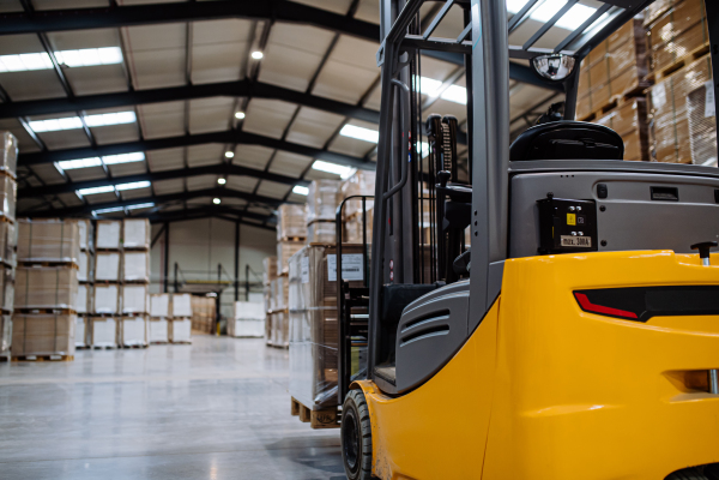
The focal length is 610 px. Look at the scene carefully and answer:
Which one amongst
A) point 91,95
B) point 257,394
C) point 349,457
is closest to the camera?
point 349,457

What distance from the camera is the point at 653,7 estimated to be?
179 inches

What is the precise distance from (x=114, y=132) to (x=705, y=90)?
40.8 ft

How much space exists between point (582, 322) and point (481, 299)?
9.7 inches

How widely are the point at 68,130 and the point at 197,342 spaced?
24.8 feet

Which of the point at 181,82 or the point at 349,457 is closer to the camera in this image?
the point at 349,457

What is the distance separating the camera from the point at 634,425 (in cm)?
126

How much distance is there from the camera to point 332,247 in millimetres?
3262

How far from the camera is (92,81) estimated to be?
1073cm

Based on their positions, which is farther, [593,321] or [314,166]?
[314,166]

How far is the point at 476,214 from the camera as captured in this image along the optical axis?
1.52m

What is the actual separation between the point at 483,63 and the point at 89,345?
548 inches

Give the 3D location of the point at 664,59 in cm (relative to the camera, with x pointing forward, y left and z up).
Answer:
(435, -219, 129)

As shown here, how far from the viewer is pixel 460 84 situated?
10.5 metres

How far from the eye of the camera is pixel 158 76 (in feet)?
36.4

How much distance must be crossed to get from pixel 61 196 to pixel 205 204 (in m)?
6.37

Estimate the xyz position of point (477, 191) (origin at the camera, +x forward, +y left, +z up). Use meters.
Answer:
(1.51, -0.29, 0.12)

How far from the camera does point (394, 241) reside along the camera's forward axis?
2.83 m

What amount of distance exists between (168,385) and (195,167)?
42.4 feet

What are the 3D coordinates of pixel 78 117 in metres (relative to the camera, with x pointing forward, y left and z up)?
(12.32, 5.71, 2.50)

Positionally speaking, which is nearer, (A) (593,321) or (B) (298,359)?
(A) (593,321)

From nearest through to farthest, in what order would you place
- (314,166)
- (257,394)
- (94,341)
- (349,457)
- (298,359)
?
(349,457), (298,359), (257,394), (94,341), (314,166)

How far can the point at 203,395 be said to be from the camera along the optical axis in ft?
18.4
